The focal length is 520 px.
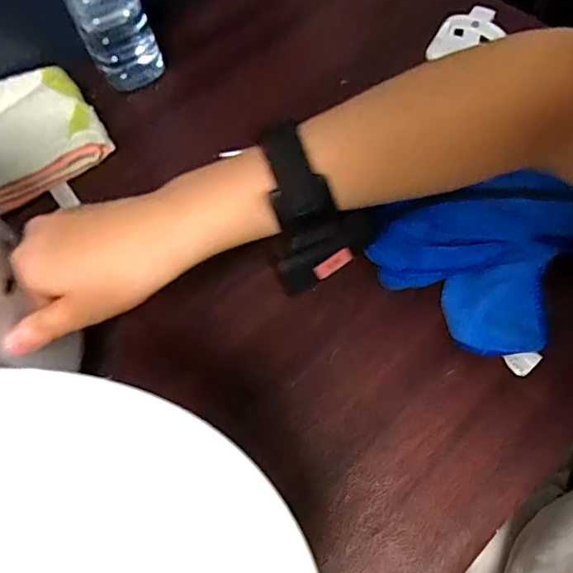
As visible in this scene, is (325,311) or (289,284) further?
(325,311)

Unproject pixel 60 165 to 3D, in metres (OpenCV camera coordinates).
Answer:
(-0.201, -0.106, 0.533)

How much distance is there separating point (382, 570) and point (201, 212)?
25.4cm

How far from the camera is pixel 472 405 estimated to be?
368 mm

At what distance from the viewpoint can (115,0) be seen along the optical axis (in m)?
0.547

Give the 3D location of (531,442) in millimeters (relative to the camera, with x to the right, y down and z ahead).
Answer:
(181, 114, 352)

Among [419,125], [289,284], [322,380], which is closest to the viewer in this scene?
[419,125]

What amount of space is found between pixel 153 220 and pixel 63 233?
0.049 meters

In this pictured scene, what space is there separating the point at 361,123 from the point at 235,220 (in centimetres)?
8.5

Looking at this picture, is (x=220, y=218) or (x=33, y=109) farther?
(x=33, y=109)

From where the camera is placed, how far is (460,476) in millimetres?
345

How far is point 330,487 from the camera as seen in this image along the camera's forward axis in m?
0.357

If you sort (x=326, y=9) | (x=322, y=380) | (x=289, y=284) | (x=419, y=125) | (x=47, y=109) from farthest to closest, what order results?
(x=326, y=9) → (x=47, y=109) → (x=322, y=380) → (x=289, y=284) → (x=419, y=125)

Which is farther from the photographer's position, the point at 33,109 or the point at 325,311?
the point at 33,109

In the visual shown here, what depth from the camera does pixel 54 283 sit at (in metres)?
0.313

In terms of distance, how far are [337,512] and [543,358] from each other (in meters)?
0.196

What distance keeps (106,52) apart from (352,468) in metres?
0.455

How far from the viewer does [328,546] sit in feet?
1.097

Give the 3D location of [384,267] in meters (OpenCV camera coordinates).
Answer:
(0.082, -0.014, 0.423)

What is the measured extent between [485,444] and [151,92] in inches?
20.09

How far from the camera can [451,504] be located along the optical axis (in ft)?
1.105

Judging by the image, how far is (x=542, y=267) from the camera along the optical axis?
0.393 meters

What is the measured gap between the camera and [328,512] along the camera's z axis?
347mm
